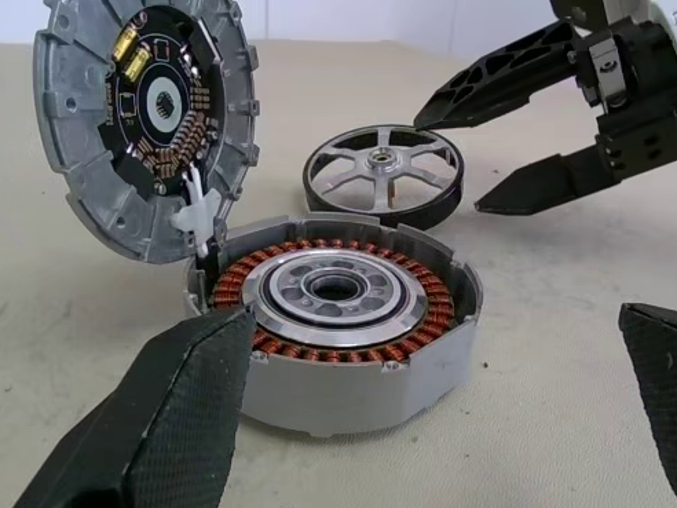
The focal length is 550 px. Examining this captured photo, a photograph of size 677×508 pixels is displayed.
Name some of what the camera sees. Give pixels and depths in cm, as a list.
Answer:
- flat grey ribbed metal lid (145,94): 16.0 cm

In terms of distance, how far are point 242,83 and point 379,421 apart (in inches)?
4.99

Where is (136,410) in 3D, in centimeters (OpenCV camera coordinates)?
(-2.4, 1.9, 6.6)

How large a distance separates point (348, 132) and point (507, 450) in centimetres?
20.8

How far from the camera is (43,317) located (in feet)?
0.661

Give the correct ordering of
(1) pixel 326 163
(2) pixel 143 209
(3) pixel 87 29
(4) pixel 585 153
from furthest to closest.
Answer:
(1) pixel 326 163 > (4) pixel 585 153 > (2) pixel 143 209 > (3) pixel 87 29

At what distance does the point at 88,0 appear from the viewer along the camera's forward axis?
13.4 centimetres

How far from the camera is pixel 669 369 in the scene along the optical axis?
8.1 centimetres

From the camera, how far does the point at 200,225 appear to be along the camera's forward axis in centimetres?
18.3

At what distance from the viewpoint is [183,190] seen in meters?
0.180

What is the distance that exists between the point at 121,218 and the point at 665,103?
0.200m

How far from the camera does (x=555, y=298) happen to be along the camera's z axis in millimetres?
231

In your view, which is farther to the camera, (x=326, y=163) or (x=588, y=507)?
(x=326, y=163)

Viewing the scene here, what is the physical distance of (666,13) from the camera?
0.661 feet

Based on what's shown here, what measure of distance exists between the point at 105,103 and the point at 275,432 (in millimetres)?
100

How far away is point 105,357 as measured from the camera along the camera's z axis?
0.604 ft

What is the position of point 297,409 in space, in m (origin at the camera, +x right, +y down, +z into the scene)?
(-0.011, 0.043, 0.151)

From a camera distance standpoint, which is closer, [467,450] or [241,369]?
[241,369]
